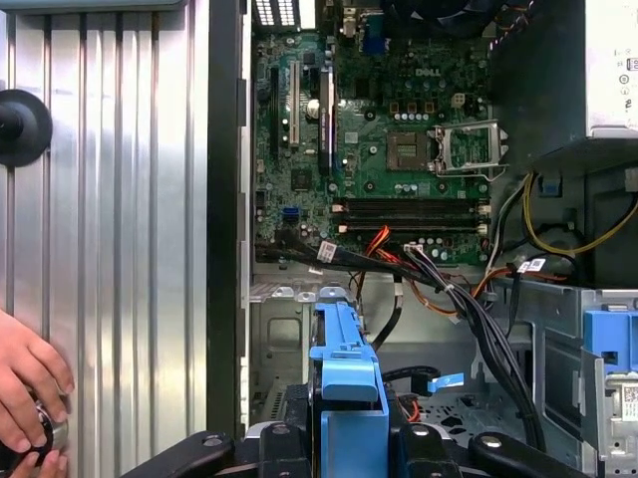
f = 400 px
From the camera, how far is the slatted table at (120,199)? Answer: Roughly 42.9 cm from the viewpoint.
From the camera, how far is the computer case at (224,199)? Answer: Roughly 25.5 cm from the viewpoint.
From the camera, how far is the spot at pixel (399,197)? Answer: Roughly 41.1 cm from the viewpoint.
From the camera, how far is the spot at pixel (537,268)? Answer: Roughly 32.3 cm from the viewpoint.
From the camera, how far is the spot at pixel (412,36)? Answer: Roughly 38.7 cm from the viewpoint.
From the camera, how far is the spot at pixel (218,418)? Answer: Roughly 25.2 cm from the viewpoint.
